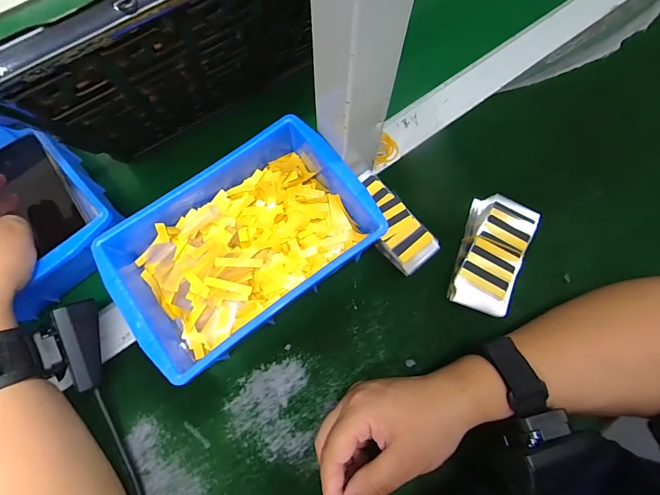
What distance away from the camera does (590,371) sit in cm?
25.7

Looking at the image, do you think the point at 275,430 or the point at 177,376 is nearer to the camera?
the point at 177,376

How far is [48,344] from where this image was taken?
24.9 cm

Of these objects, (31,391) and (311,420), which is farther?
(311,420)

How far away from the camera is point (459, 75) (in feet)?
1.283

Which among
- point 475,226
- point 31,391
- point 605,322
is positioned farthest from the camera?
point 475,226

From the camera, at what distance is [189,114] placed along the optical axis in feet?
1.122

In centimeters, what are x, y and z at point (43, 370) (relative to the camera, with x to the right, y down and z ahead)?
(-20.2, 8.7, 24.4)

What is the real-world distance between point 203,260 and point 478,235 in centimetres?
23.9

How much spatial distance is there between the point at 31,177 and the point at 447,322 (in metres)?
0.438

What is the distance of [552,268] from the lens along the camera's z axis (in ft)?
1.066

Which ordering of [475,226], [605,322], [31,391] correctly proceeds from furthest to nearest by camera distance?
[475,226] → [605,322] → [31,391]

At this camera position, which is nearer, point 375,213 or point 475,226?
point 375,213

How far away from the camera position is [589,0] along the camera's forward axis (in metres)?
0.409

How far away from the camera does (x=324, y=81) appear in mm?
243

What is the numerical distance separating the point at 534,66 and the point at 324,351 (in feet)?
1.262

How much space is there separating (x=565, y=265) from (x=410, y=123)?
205mm

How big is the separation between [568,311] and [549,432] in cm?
10.5

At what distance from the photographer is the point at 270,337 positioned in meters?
0.304

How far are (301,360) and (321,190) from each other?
0.500 feet

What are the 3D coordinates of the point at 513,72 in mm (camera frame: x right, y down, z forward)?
(205, -195, 385)

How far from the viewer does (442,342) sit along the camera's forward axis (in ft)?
0.996

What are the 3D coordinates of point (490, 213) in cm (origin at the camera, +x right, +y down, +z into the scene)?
(14.4, -3.0, 31.0)
